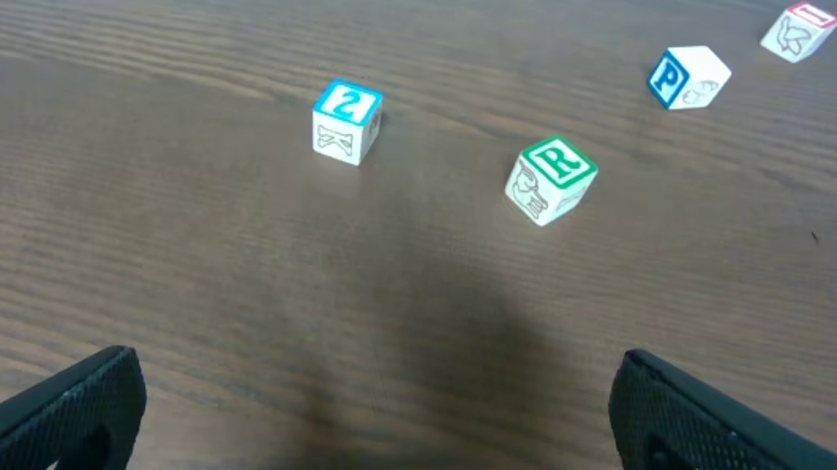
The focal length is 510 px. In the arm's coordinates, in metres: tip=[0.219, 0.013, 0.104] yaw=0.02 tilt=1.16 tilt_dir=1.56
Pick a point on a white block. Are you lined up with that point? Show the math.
White block: pixel (806, 24)
Where the gripper would land, going straight down: below the picture
Offset right in the picture ≈ 0.321 m
Offset up in the picture ≈ 0.301 m
Picture right, in the arm's axes = (cos(yaw), sin(yaw)) = (cos(0.02), sin(0.02)) = (1.000, 0.020)
Picture up, in the arm's axes = (-sin(yaw), cos(yaw)) = (-0.020, 1.000)
Move = offset right × picture right + offset up × picture up = 0.321 × (1.000, 0.020) + 0.301 × (-0.020, 1.000) = (0.315, 0.307) m
Target = tip + move = (0.219, 0.013) + (0.315, 0.307) = (0.534, 0.320) m
Length of the move = √(0.315² + 0.307²) = 0.440 m
Lined up (within 0.02 m)? 0.440 ≥ 0.02, so no
